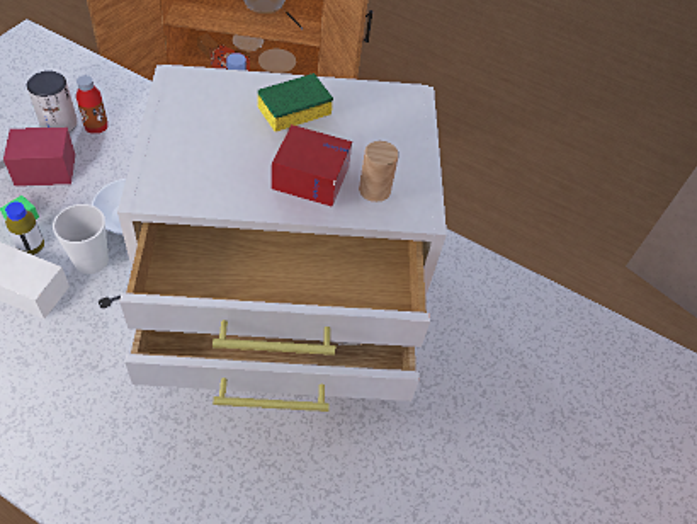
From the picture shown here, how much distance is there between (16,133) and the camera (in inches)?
51.45

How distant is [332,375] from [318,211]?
0.684 ft

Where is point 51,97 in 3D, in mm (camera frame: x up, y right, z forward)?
(315, -569, 1335)

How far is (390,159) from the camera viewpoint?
87.7cm

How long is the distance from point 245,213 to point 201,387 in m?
0.236

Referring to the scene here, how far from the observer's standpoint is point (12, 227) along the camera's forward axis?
118.1 centimetres

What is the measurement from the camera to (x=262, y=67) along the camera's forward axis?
261.4cm

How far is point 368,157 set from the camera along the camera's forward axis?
0.875 metres

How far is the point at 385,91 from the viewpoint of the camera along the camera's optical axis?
105.9 cm

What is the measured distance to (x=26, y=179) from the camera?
51.88 inches

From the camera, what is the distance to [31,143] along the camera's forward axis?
1296 mm

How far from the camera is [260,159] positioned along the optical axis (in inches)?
37.54

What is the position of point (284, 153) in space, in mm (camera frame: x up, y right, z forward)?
(138, -82, 894)

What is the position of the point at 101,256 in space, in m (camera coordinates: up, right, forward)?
(0.011, -0.426, 1.205)
